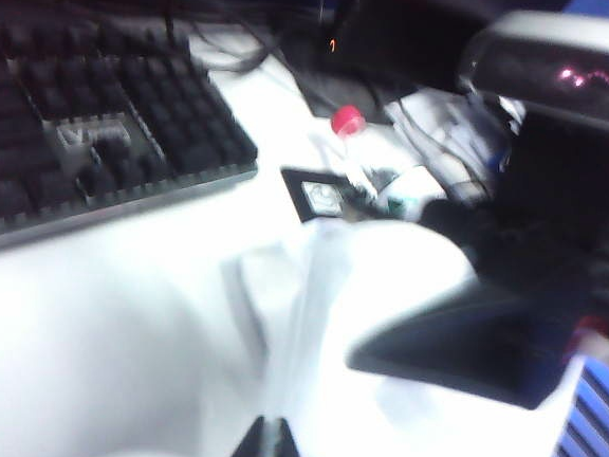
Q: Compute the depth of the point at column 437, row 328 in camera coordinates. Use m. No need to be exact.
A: 0.16 m
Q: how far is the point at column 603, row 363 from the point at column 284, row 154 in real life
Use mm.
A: 340 mm
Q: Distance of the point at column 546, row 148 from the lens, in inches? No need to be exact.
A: 7 in
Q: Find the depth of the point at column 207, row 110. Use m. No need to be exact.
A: 0.36 m
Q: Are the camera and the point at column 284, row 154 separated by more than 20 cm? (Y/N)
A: Y
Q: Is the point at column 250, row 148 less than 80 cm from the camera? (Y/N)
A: Y
